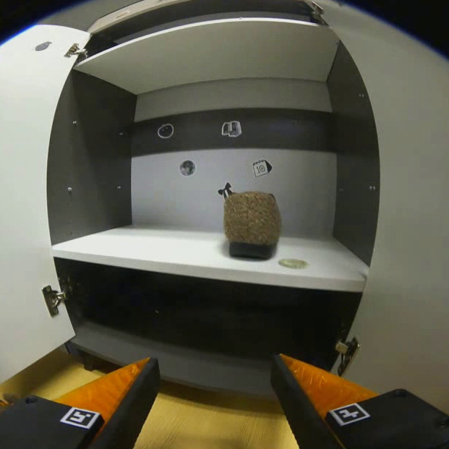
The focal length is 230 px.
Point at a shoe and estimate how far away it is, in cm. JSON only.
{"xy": [252, 223], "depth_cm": 24.8}
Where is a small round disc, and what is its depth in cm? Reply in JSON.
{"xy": [292, 263], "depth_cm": 26.0}
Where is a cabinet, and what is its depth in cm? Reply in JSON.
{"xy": [211, 257], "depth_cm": 28.3}
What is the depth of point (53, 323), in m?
0.326
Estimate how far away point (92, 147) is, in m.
0.385
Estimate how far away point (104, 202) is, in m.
0.464
